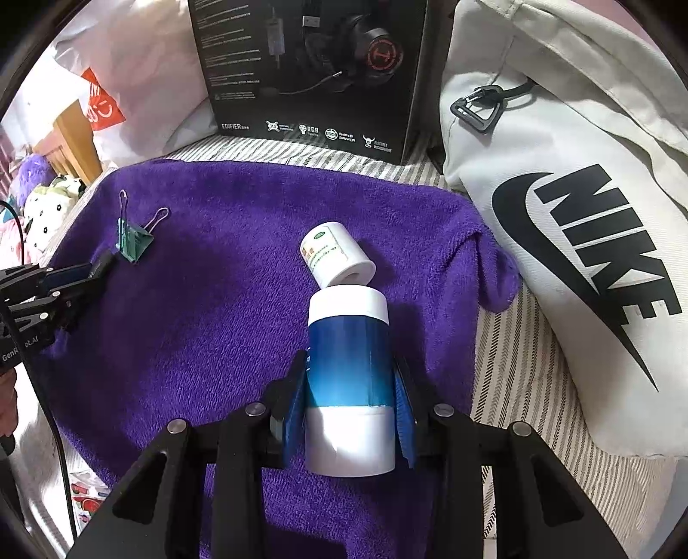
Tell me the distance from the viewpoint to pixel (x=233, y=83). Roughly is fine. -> About 0.17 m.
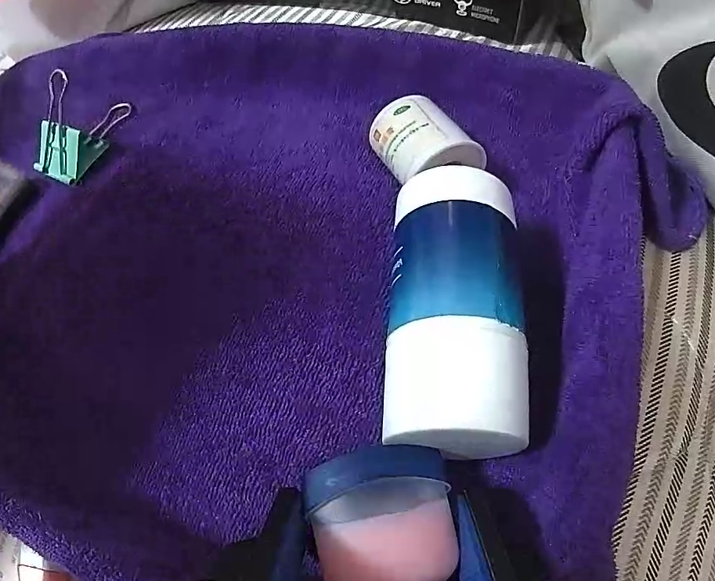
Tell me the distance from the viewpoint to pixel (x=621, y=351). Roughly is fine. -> About 0.10 m.
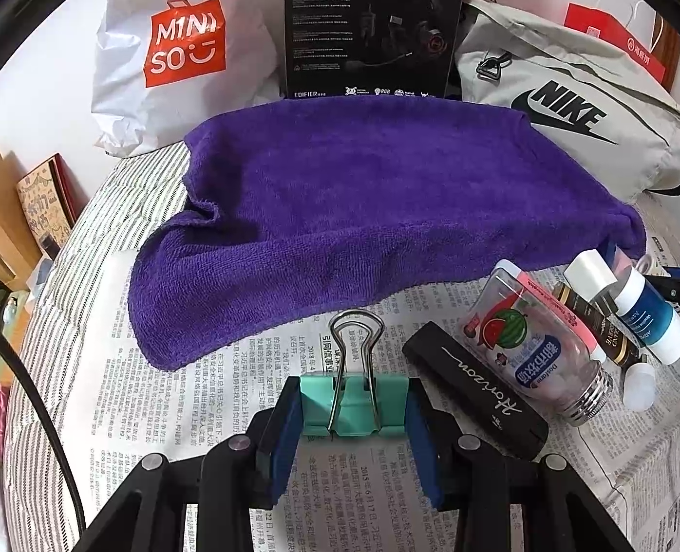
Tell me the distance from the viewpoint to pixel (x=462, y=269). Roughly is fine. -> About 0.15 m.
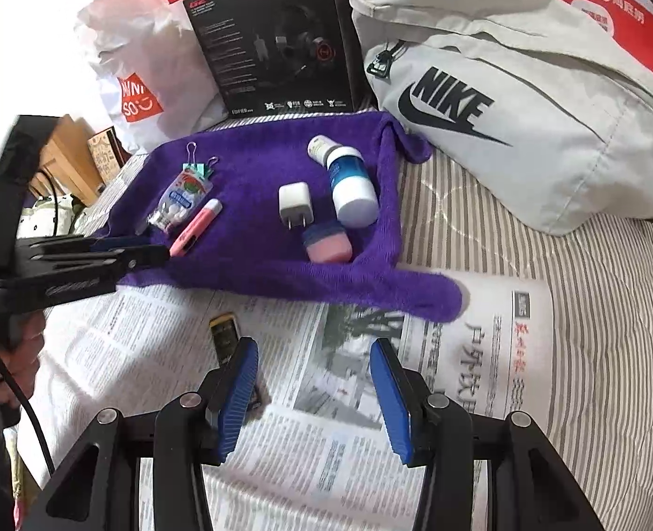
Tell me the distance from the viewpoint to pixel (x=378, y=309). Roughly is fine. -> About 0.21 m.
